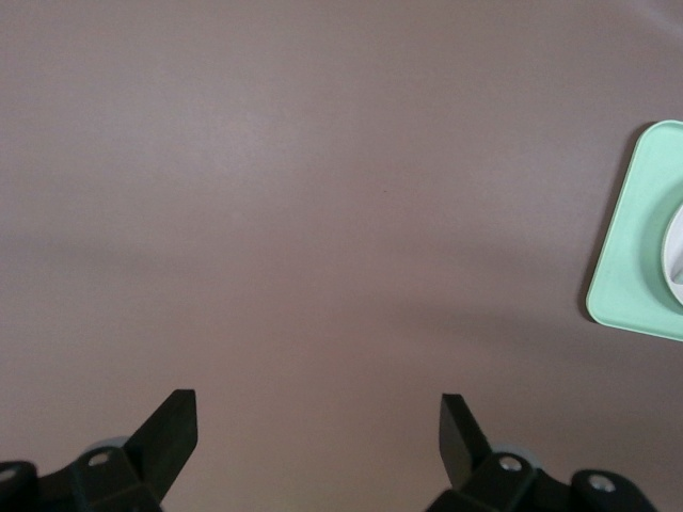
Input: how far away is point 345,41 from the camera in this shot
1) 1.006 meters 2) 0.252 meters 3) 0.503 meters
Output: 3)
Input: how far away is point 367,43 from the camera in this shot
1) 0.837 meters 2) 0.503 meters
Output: 2)
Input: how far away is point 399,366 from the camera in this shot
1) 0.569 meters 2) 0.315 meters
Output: 1)
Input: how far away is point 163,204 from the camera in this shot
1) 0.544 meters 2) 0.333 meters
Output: 1)
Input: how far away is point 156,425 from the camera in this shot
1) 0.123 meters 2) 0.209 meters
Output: 1)
